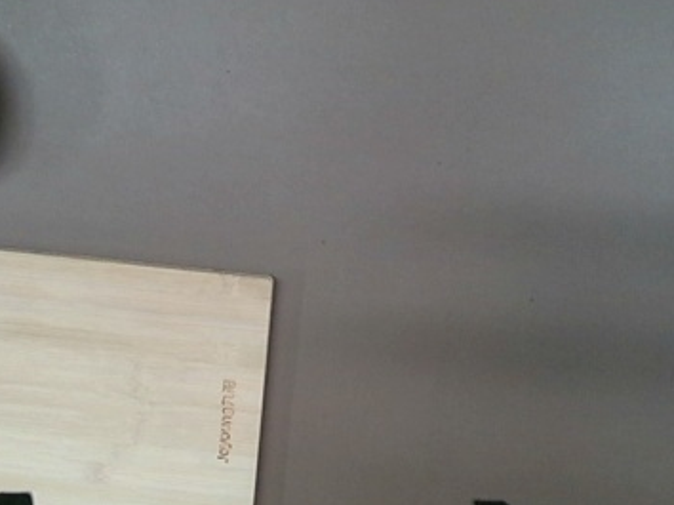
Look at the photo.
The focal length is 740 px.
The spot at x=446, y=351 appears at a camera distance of 0.585 meters.
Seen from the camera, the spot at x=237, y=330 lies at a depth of 0.569 meters.
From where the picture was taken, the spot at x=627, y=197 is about 0.567 meters away.
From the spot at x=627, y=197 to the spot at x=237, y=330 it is 0.313 meters.
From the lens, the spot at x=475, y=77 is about 0.552 meters away.
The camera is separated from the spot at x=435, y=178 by 0.564 meters.
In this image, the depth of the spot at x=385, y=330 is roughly 0.582 meters.
